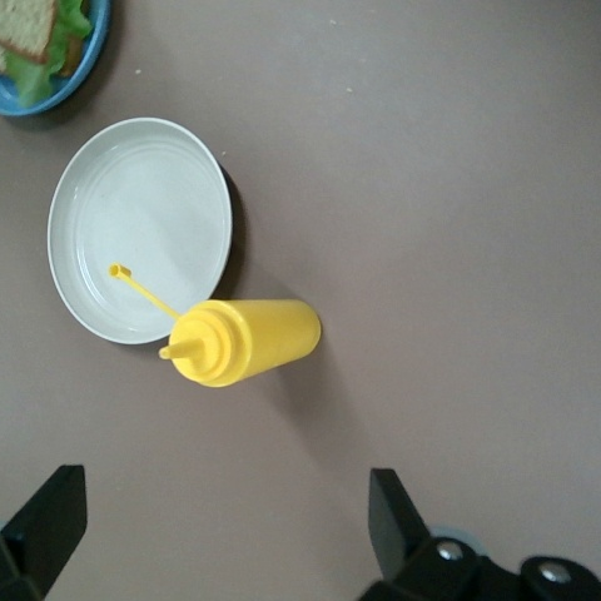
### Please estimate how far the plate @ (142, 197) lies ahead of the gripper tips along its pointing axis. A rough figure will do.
around 29 cm

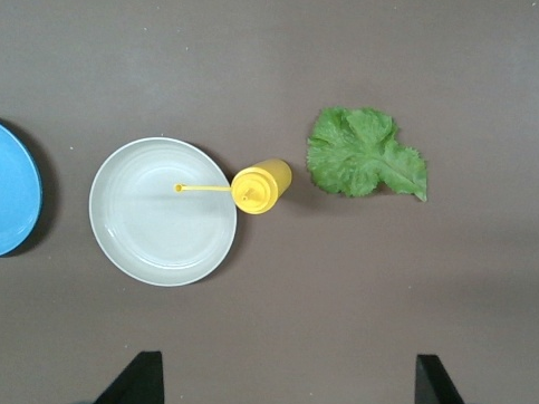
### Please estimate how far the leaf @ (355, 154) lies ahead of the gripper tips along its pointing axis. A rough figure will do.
around 39 cm

